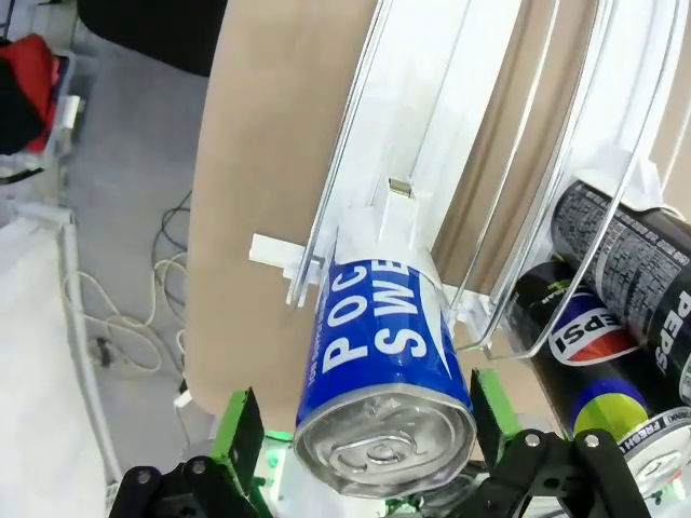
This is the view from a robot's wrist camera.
Input: Need depth of the spot at [38, 411] from the camera.
A: 1121 mm
B: 2381 mm
Output: A
Input: Who's closer to the camera, the spot at [675, 248] or the spot at [410, 132]?
A: the spot at [675, 248]
B: the spot at [410, 132]
Output: A
Input: How far from the spot at [585, 16] is the spot at [410, 132]?
A: 129 mm
B: 263 mm
C: 63 mm
Output: A
Input: From the camera, how far is the spot at [518, 309]?
A: 147 mm
B: 210 mm
Output: B
Input: What's the distance to the spot at [502, 33] from the camera position?
A: 168 mm
B: 251 mm
Output: A
Input: The spot at [585, 16] is how far from the camera?
A: 160 mm
B: 274 mm
C: 470 mm
Output: A
